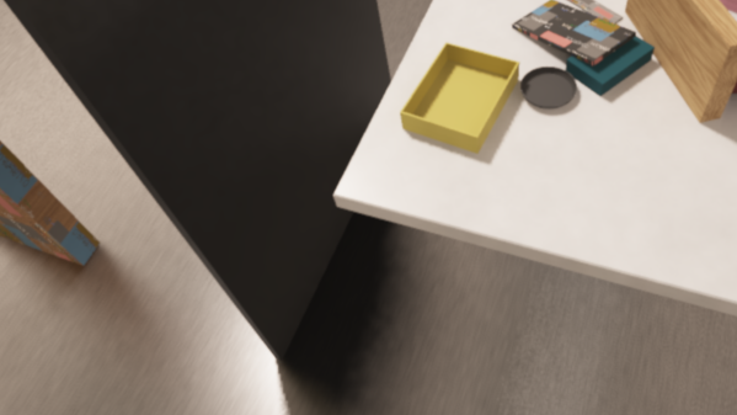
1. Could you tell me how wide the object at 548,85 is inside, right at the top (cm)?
7.1 cm.
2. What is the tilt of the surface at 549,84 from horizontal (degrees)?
0°.
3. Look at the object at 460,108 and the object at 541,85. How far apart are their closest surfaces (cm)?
0.7 cm.
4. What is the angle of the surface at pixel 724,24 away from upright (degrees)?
90°.
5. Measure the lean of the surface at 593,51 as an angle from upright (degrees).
79°.
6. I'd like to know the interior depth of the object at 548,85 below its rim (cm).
0.9 cm.
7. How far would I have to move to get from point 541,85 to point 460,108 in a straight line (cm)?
11.5 cm.
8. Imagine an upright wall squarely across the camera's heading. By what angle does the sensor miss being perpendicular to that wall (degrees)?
34°.
